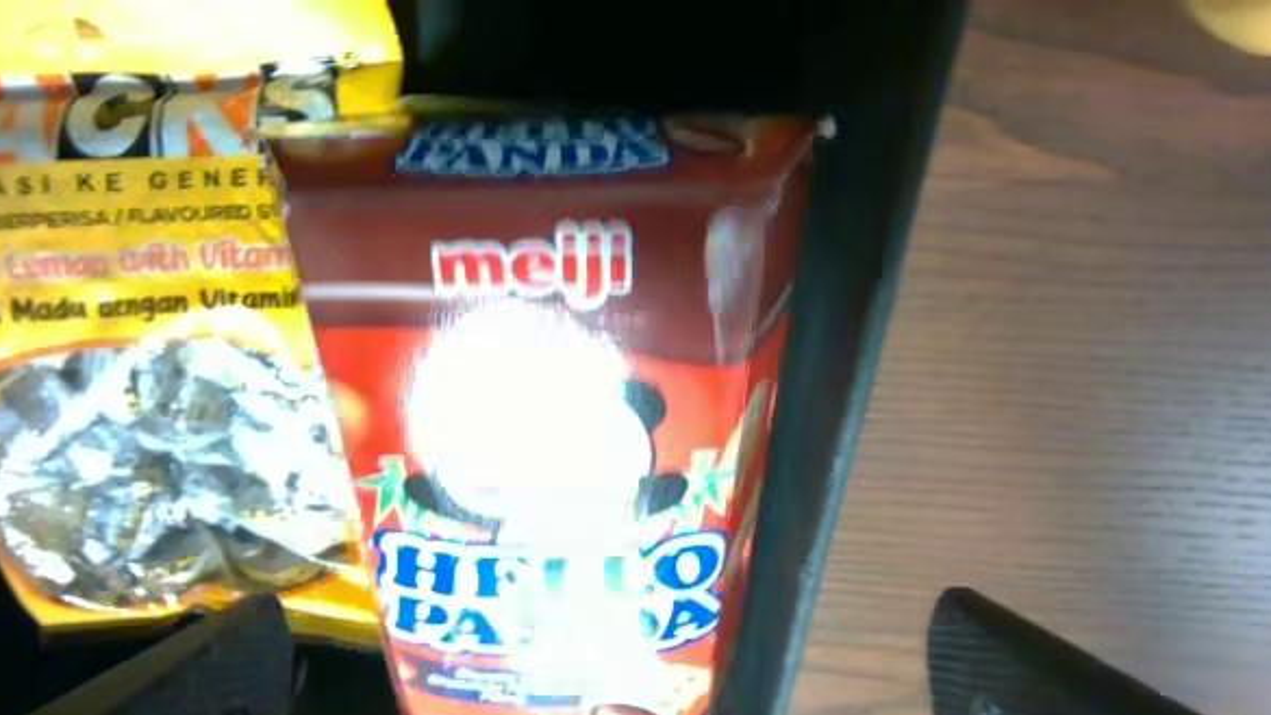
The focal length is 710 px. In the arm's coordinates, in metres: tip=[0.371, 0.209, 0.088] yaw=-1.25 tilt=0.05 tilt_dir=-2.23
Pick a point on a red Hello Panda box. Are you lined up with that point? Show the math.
Red Hello Panda box: pixel (563, 500)
Going straight down, the gripper lands at: (594, 559)
Error right in the picture ≈ -0.004 m
Error up in the picture ≈ 0.012 m
Picture right, in the arm's axes = (cos(yaw), sin(yaw)) = (cos(-1.25), sin(-1.25)) = (0.315, -0.949)
Picture up, in the arm's axes = (-sin(yaw), cos(yaw)) = (0.949, 0.315)
Move = error right × picture right + error up × picture up = -0.004 × (0.315, -0.949) + 0.012 × (0.949, 0.315) = (0.010, 0.008) m
Goal = tip + move = (0.371, 0.209) + (0.010, 0.008) = (0.381, 0.217) m
Distance to move = √(0.010² + 0.008²) = 0.013 m
Lined up (within 0.02 m)? 0.013 < 0.02, so yes
